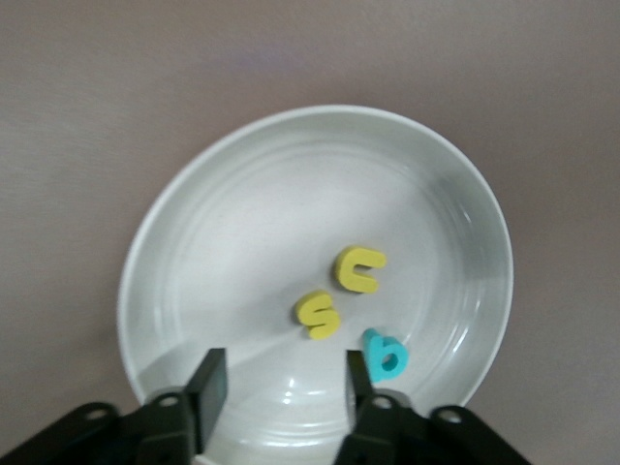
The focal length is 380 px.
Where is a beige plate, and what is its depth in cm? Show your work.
Position in the image: (291, 194)
Endpoints: (125, 367), (497, 202)
Size in pixels = sqrt((497 - 125)^2 + (367 - 202)^2) = 407 px
True size ≈ 19.5 cm
Depth = focal length * true size / size in pixels = 380 * 19.5 / 407 = 18.2 cm
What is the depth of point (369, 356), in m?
0.212
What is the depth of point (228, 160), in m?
0.167
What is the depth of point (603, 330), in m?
0.261
